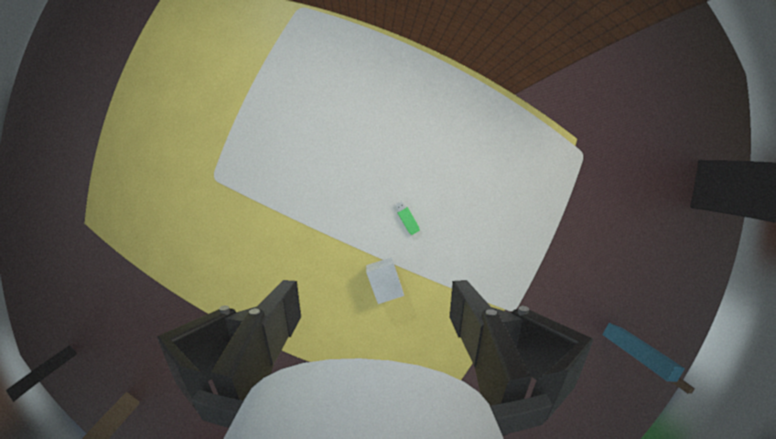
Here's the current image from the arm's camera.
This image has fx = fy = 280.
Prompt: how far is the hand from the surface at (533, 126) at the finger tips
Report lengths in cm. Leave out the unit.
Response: 41.9

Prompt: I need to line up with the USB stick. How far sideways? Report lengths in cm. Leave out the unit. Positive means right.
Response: 4.2

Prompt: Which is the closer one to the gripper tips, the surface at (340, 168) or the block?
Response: block

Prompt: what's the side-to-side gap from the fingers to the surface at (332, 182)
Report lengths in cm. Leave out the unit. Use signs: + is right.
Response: -6.9

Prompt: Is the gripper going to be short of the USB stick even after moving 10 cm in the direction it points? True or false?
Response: true

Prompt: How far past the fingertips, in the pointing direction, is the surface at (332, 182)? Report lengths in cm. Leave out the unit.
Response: 27.4

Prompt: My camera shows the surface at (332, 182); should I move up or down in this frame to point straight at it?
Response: up

